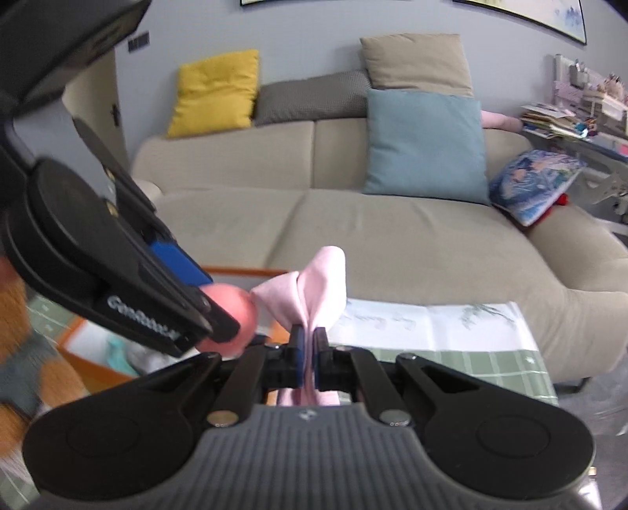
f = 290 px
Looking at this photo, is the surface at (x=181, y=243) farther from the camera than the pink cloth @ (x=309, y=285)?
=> Yes.
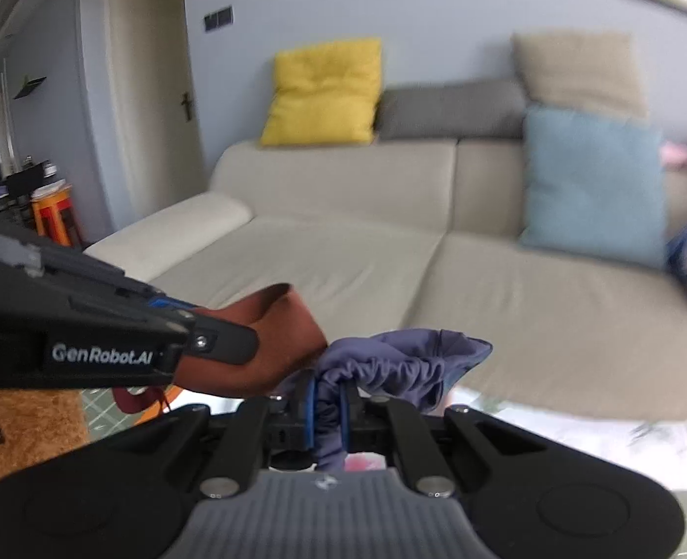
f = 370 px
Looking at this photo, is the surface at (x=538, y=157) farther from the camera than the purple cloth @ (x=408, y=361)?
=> Yes.
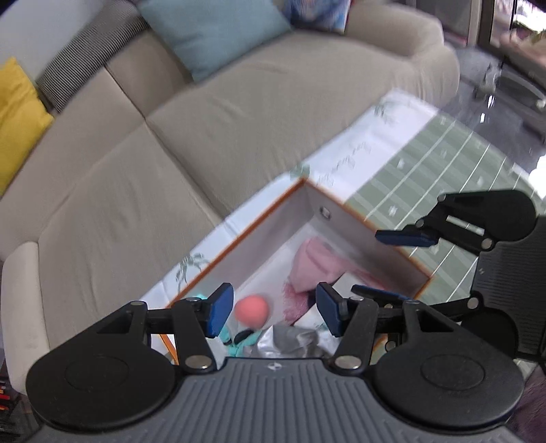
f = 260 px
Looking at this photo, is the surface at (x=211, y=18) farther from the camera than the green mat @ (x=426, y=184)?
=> Yes.
